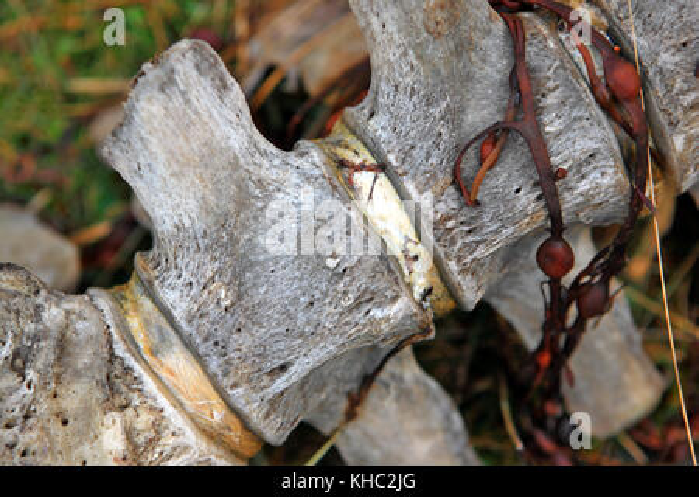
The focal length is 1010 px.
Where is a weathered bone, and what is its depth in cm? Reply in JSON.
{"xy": [230, 249], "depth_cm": 43.7}
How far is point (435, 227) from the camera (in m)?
0.434
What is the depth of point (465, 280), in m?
0.444
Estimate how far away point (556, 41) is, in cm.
42.9
